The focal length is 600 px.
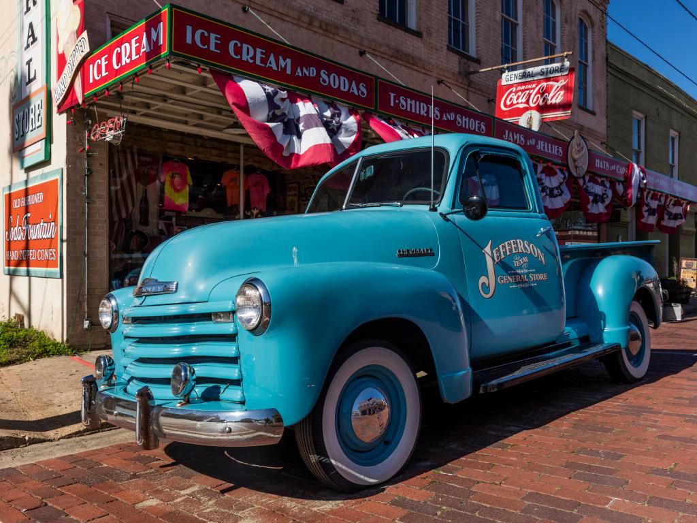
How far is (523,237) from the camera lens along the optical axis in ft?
15.3

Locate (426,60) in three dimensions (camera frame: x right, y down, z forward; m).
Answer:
(1.60, -4.11, 12.35)

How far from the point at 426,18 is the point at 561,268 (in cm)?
896

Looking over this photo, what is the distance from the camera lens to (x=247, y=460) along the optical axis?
12.6 ft

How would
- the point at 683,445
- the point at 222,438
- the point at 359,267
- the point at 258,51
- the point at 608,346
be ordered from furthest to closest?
the point at 258,51 > the point at 608,346 > the point at 683,445 > the point at 359,267 > the point at 222,438

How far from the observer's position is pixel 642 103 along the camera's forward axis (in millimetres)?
20719

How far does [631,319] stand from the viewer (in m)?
5.88

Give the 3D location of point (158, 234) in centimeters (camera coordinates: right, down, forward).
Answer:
(-279, -40, 888)

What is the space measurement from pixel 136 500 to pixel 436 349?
185 centimetres

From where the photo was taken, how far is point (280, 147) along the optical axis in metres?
6.73

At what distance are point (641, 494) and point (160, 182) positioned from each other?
764cm

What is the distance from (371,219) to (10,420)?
3.33m

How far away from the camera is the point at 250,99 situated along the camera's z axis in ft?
21.1

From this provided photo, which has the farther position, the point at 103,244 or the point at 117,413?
the point at 103,244

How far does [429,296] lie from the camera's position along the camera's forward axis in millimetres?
3494

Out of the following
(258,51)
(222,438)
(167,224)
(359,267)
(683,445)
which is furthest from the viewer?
(167,224)

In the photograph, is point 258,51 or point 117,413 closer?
point 117,413

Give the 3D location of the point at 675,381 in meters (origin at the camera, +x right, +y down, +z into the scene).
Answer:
(3.26, 1.20, 6.00)

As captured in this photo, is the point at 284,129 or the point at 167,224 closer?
the point at 284,129

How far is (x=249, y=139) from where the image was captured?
388 inches

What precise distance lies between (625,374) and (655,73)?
19.3 m

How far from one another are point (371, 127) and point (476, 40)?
7.01m

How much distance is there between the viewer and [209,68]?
625cm
